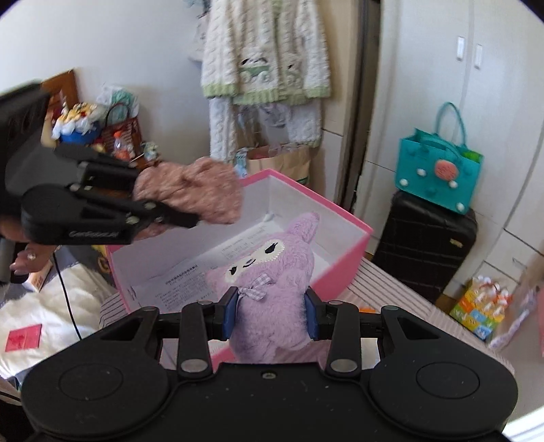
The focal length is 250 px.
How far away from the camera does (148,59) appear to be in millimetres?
1028

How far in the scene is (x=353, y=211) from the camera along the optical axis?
1276 mm

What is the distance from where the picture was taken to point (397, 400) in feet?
0.131

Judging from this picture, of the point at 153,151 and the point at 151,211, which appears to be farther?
the point at 153,151

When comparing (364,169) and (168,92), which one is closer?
(364,169)

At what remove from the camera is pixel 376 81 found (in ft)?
2.713

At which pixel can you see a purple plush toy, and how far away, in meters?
(268,272), 0.149 meters

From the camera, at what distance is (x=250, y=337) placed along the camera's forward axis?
0.419 feet

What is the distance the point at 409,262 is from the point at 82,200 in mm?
1013

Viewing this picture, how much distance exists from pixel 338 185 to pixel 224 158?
2.178ft

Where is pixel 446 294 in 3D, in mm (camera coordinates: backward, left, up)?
(-1050, -921, -298)

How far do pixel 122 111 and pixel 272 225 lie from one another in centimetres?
112.1

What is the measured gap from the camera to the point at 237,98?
2.944 feet

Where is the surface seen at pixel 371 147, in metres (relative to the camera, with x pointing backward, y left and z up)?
(-0.997, -0.449, 0.388)

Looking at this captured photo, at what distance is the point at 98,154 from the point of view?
19.0cm

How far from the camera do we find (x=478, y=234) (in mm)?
806

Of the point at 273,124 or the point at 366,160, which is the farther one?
the point at 273,124

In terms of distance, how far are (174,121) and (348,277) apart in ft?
4.717
